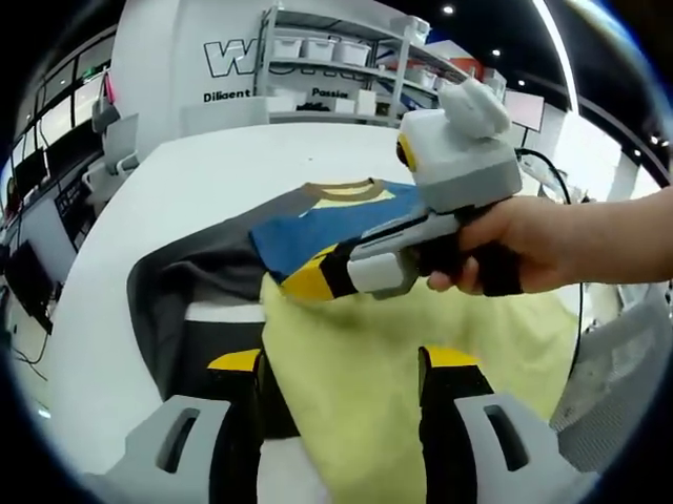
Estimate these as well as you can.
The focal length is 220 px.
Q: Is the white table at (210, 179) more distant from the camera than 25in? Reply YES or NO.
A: NO.
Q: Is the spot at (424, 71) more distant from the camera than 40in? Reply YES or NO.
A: YES.
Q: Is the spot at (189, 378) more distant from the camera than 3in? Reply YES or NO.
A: YES.
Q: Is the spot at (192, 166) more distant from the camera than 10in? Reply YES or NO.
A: YES.
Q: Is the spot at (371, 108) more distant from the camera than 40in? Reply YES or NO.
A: YES.
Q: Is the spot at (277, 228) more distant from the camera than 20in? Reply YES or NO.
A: NO.
